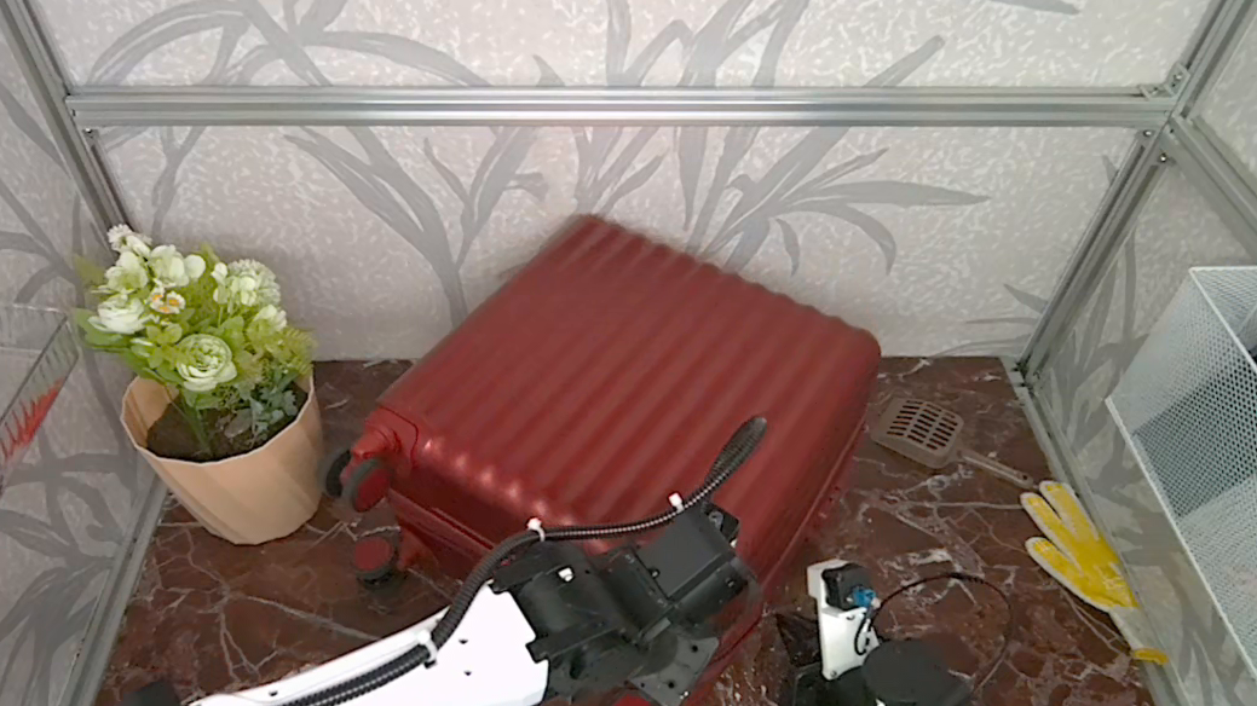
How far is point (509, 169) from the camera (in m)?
1.05
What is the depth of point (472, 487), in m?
0.82
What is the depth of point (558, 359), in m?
0.90
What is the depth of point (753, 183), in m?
1.06
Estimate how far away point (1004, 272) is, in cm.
116.9
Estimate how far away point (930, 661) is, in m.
0.63
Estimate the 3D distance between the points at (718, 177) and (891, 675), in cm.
64.5
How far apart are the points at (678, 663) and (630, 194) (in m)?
0.62
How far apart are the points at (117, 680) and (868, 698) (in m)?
0.76
